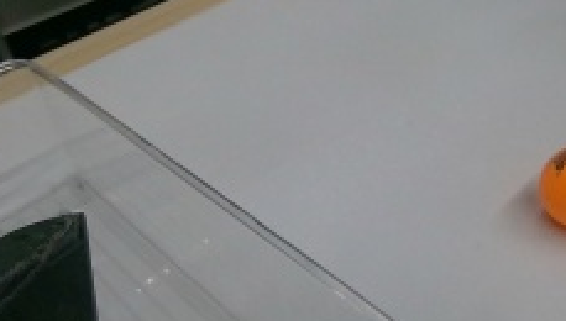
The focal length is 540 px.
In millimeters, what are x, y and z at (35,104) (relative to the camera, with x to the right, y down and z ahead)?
(-134, -30, 300)

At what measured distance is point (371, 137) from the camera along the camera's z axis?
1.090ft

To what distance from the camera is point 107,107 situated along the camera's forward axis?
396 mm

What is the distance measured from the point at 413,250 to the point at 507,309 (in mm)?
52

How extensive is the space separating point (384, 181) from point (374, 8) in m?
0.229

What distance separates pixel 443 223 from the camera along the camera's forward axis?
0.883ft

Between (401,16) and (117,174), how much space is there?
290mm

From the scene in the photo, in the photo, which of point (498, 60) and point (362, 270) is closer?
point (362, 270)

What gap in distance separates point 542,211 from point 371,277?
0.098m

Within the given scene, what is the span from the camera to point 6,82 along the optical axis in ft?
0.927

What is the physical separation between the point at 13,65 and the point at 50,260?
23.6cm

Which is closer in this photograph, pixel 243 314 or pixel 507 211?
pixel 243 314

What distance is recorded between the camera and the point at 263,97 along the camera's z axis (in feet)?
1.254

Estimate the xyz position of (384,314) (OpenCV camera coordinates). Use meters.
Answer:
(0.026, 0.040, 0.134)

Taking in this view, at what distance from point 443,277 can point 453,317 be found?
0.072 ft

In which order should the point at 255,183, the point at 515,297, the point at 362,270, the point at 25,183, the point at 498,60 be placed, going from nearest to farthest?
the point at 515,297
the point at 362,270
the point at 255,183
the point at 25,183
the point at 498,60

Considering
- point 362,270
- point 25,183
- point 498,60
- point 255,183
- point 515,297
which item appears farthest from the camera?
point 498,60

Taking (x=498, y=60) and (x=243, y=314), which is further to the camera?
(x=498, y=60)

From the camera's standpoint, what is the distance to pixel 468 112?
13.39 inches

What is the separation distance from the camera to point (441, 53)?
1.321ft

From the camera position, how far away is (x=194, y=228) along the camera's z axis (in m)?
0.229

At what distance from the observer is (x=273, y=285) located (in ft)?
0.642

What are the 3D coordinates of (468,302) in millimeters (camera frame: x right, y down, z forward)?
(83, 63, 231)
